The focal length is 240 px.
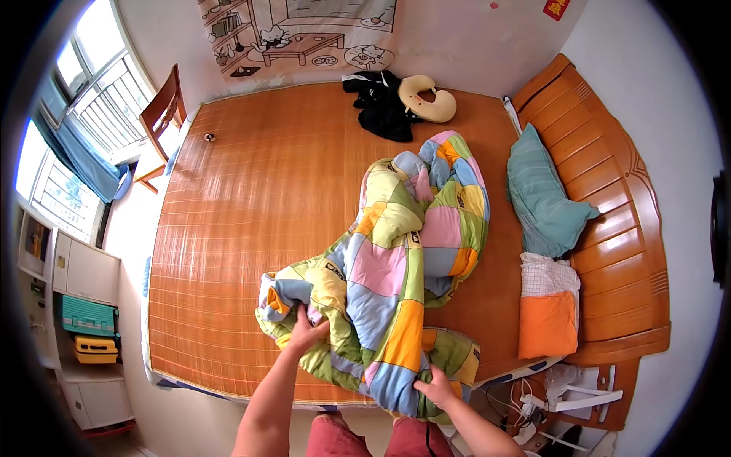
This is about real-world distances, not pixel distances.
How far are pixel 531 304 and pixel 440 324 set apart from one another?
0.365 metres

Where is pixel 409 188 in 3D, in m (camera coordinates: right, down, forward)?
(0.132, -0.150, 0.827)

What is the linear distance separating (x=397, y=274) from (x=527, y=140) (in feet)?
3.279

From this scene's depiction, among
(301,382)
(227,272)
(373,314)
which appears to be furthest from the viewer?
(227,272)

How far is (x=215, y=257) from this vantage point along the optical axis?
744 millimetres

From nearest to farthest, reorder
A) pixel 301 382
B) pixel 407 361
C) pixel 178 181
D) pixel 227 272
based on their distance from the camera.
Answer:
pixel 407 361, pixel 301 382, pixel 227 272, pixel 178 181

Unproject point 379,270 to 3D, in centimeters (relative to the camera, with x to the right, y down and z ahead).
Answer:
(1.8, 10.1, 59.0)

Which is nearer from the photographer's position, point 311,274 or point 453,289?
point 311,274

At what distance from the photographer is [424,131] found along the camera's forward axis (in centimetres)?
103.8

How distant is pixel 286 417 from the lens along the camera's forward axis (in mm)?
299

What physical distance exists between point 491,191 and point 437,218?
0.442 metres

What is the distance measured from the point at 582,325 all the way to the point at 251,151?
67.85 inches

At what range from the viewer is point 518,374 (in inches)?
27.03

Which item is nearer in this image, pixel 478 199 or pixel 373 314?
pixel 373 314

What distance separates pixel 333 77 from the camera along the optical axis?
3.418ft

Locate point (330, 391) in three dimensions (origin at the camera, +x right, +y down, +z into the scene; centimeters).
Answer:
(-14.1, 54.2, 64.2)

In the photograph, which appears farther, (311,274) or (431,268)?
(431,268)

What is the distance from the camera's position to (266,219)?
2.696 ft

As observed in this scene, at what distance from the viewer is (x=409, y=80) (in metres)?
1.031

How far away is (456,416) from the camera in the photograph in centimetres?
34.8

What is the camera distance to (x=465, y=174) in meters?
0.875

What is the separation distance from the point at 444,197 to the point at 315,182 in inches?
19.35

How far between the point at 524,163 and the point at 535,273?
515 mm
